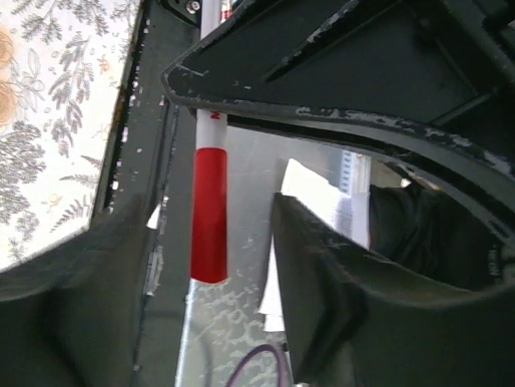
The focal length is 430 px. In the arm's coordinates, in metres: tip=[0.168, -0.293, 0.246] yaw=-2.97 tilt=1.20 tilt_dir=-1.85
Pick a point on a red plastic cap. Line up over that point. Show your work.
Red plastic cap: at (208, 246)
Spot straight below the gripper: (212, 205)
Offset right in the image ≈ -0.012 m
Offset up in the image ≈ -0.012 m
Image right, in the arm's axes = (cos(yaw), sin(yaw)) = (cos(-2.97), sin(-2.97)) = (-0.985, -0.171)
Image up, in the arm's axes = (-sin(yaw), cos(yaw)) = (0.171, -0.985)
Move = offset right × image right + offset up × image up = -0.012 × (-0.985, -0.171) + (-0.012) × (0.171, -0.985) = (0.010, 0.014) m
Target = tip + move = (0.168, -0.293) + (0.010, 0.014) = (0.178, -0.279) m
Distance to move = √(0.010² + 0.014²) = 0.017 m
Lined up before moving (within 0.02 m)? 0.017 < 0.02, so yes
